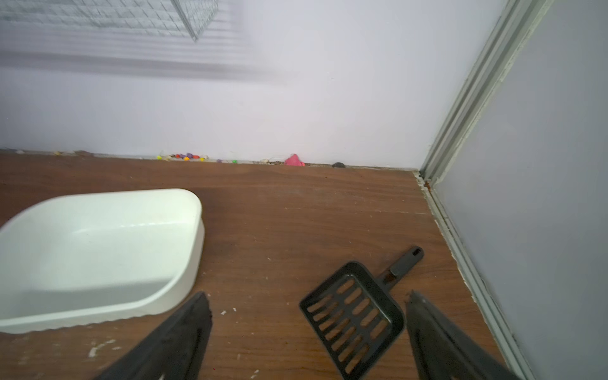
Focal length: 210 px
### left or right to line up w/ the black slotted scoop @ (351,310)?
right

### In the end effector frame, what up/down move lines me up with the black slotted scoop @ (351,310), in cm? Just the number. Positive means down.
19.0

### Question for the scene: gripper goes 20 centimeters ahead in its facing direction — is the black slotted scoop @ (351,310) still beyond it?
no

